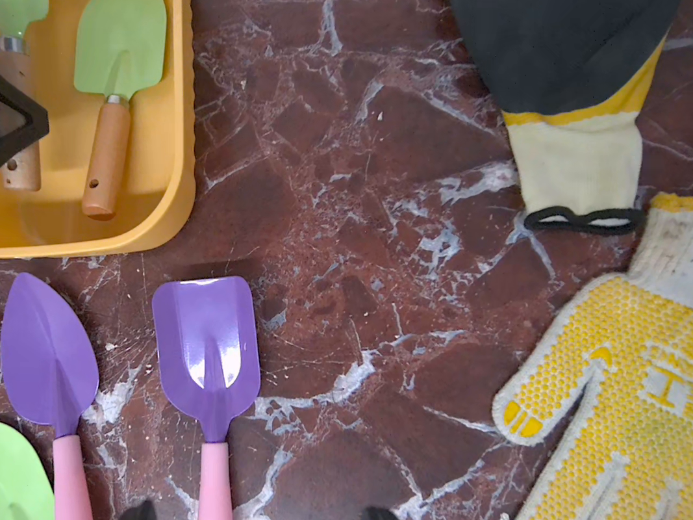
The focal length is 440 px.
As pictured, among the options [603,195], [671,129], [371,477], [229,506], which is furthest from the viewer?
[671,129]

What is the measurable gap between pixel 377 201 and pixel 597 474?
198 mm

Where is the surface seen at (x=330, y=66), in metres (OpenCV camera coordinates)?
(-0.014, -0.131, 0.328)

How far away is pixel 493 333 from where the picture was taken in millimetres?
302

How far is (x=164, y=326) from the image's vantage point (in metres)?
0.271

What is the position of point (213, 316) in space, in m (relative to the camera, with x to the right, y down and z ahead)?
(-0.089, 0.035, 0.277)

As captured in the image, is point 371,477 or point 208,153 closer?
point 371,477

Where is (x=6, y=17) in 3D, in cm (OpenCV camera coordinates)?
(-21.2, -14.2, 24.1)

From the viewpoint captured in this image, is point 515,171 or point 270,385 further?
point 515,171

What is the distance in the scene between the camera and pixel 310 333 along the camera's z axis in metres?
0.295

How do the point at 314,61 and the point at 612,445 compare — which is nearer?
the point at 612,445

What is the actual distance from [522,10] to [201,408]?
1.025 ft

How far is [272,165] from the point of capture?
0.314 m

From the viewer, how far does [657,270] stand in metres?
0.302

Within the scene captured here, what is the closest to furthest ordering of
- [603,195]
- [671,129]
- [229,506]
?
[229,506] → [603,195] → [671,129]

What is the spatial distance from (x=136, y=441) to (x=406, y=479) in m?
0.181

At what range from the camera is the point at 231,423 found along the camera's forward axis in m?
0.283

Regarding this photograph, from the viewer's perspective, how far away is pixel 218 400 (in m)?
0.277

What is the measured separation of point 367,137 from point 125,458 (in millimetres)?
269

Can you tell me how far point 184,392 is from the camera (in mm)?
275

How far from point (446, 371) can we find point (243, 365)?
0.425ft

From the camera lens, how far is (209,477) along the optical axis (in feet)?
0.852

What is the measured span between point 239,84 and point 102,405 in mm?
241
